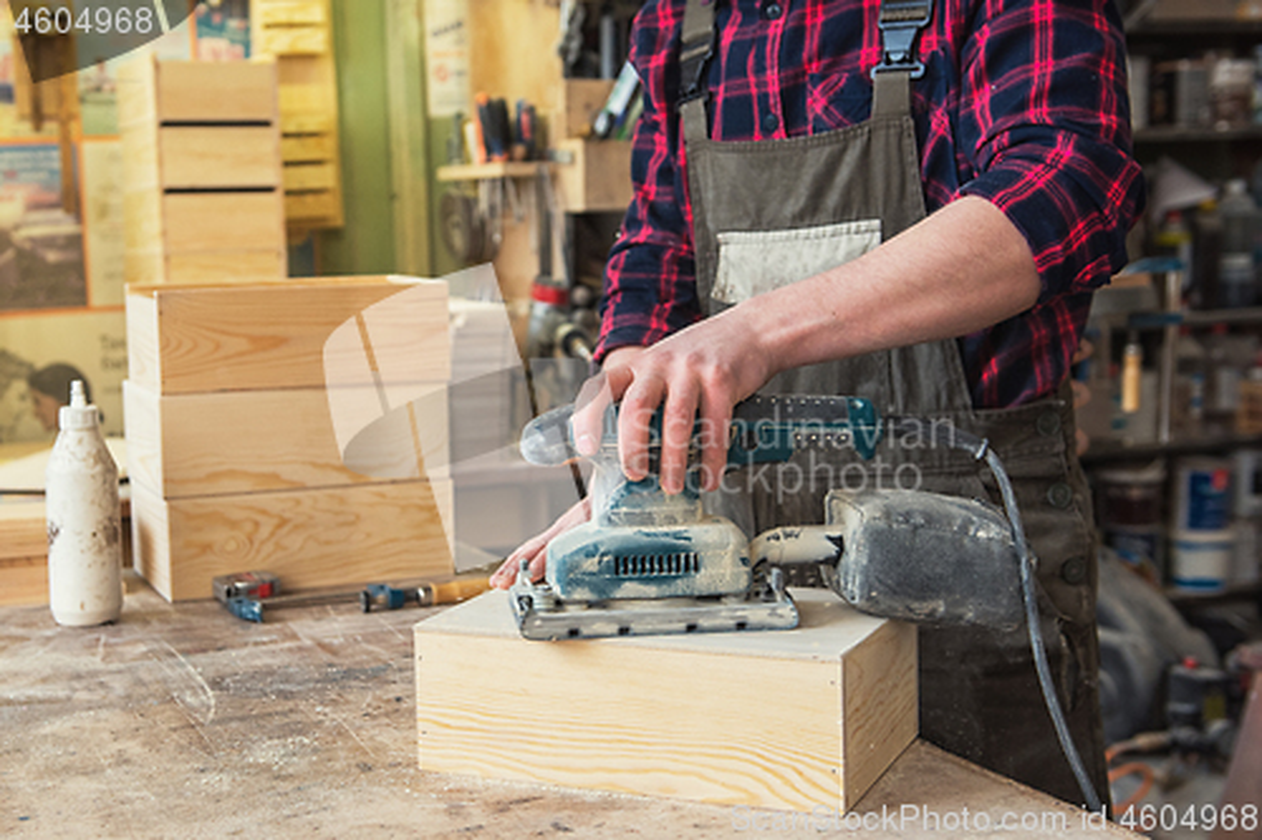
**Which is nearest the camera out of the white glue bottle at <84, 520> and the wooden box at <670, 707>?
A) the wooden box
B) the white glue bottle**
A) the wooden box

**Would the black power cord at <1028, 583> be more than 6.5 ft from the camera in this shot?
A) Yes
B) No**
B) No

**So how far is the wooden box at <670, 707> from the black power cord at <1028, 583>?
A) 0.6 ft
B) 0.9 ft
C) 1.3 ft**
B) 0.9 ft

**Checking: how far is pixel <1076, 619> from my camera right now?
A) 5.7 ft
B) 3.3 ft**
A) 5.7 ft

**pixel <715, 170> vs pixel <1010, 89>, which is further away
A) pixel <1010, 89>
B) pixel <715, 170>**
B) pixel <715, 170>

**Find the distance between pixel <735, 563> and the camera.
A) 13.7 ft
B) 4.6 ft
C) 7.9 ft
D) 2.7 ft**
B) 4.6 ft

**If you measured straight from the white glue bottle at <84, 520> to pixel <1076, 619> with a ruler, what would you get?
A) 1.6 ft
B) 3.0 ft**
B) 3.0 ft

